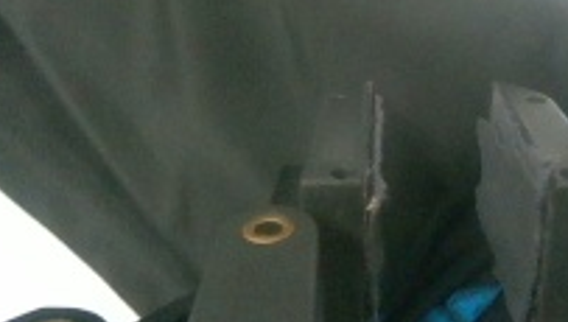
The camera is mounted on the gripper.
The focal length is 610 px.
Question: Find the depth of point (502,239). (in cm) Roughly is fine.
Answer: 9

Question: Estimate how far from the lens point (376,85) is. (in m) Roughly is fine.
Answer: 0.15

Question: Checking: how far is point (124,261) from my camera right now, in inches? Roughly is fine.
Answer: 7

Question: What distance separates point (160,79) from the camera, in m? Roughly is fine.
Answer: 0.17

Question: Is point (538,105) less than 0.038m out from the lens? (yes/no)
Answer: no

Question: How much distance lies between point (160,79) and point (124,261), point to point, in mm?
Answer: 50

